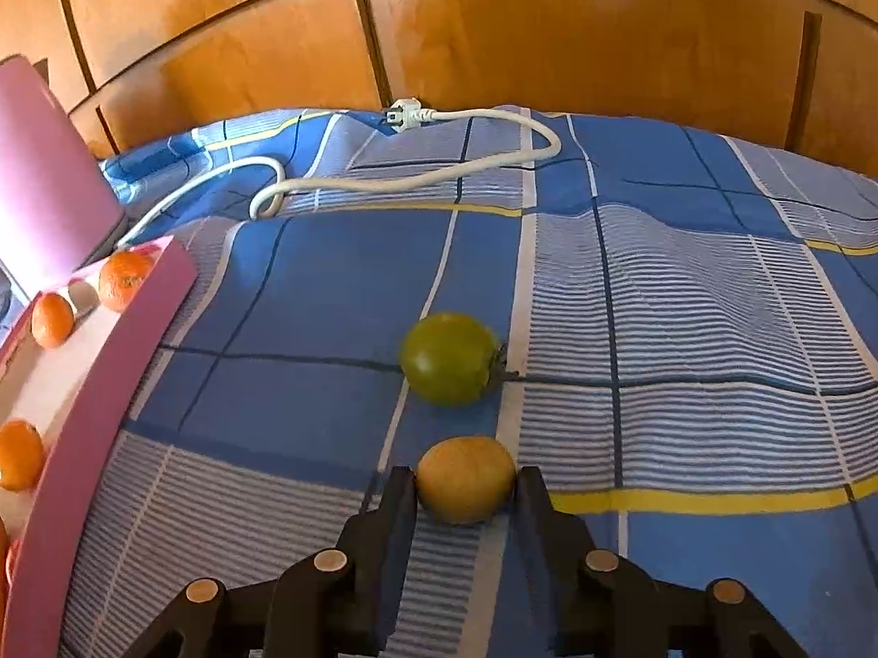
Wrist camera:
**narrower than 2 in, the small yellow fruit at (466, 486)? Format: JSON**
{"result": true}

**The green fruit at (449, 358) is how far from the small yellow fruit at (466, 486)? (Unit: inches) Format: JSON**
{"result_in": 1.8}

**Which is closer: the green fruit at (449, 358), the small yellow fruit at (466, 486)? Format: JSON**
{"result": "small yellow fruit"}

